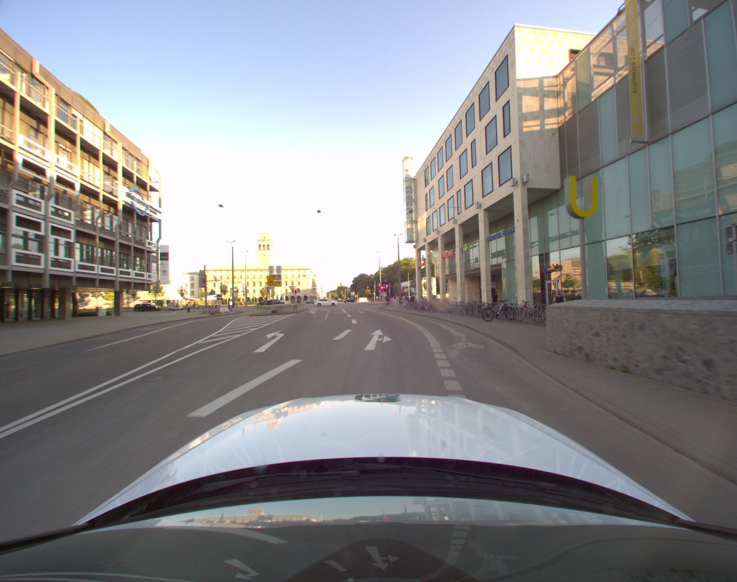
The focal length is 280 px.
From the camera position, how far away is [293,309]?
27.6 meters

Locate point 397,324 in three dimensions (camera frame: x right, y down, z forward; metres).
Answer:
(1.26, 1.79, 14.26)

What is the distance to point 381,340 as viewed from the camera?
29.2 ft

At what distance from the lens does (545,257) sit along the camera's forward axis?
22.0m

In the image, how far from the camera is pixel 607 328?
5085 millimetres

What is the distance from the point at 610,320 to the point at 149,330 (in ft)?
62.3

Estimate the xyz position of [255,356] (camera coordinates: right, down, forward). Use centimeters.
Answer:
(-282, 158, 656)

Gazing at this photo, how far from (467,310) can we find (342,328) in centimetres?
1001

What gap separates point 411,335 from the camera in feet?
32.3

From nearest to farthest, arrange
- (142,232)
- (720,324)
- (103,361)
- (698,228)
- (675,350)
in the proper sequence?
(720,324) → (675,350) → (103,361) → (698,228) → (142,232)

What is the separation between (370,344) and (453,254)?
84.0 feet

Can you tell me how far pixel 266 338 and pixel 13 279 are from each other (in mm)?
22582

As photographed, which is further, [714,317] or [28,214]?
[28,214]

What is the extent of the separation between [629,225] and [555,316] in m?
14.8

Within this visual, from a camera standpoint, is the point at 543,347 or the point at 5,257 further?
the point at 5,257

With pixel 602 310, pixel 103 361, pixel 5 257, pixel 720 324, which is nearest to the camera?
pixel 720 324

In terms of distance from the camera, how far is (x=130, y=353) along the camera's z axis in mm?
7550

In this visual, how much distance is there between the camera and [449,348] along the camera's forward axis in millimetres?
7397

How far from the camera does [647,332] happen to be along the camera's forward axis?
4.47 meters

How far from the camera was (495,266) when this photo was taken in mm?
29407

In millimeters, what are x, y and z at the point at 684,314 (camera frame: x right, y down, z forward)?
(4484, 360, 3983)

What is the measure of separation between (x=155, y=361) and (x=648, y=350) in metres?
9.57

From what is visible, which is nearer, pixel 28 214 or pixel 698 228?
pixel 698 228
